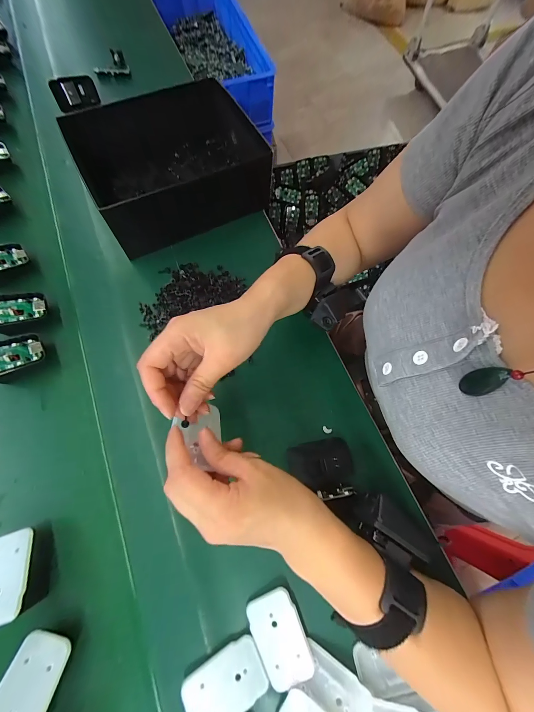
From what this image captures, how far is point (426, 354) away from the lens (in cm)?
21.4

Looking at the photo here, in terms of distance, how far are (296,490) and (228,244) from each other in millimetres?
369

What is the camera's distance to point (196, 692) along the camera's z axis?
9.08 inches

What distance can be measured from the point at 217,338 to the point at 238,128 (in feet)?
1.231

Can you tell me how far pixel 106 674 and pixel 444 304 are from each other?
42.5cm

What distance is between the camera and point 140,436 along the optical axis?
0.348m

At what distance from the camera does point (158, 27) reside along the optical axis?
23.47 inches

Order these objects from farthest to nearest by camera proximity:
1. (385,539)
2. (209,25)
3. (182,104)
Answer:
(209,25), (182,104), (385,539)

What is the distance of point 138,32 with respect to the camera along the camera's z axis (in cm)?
61.2

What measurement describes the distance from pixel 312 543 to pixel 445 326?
18.5 cm

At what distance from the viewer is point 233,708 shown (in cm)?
23.0

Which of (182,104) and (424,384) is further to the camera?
(182,104)

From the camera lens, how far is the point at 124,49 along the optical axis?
0.671 m

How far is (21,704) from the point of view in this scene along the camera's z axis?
8.38 inches

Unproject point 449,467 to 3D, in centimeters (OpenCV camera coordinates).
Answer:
(13.8, 8.4, 20.6)

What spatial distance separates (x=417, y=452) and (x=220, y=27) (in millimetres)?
1270

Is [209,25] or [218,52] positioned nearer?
[218,52]

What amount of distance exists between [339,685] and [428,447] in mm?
223

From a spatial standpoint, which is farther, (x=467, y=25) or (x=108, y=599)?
(x=467, y=25)

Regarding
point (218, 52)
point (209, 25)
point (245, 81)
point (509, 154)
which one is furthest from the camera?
point (209, 25)

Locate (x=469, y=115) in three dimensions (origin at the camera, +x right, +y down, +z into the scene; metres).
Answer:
(0.140, -0.166, 0.189)

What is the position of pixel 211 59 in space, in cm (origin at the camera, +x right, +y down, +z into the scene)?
(-16.2, -87.3, 80.7)

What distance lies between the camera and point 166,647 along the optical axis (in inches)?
10.04
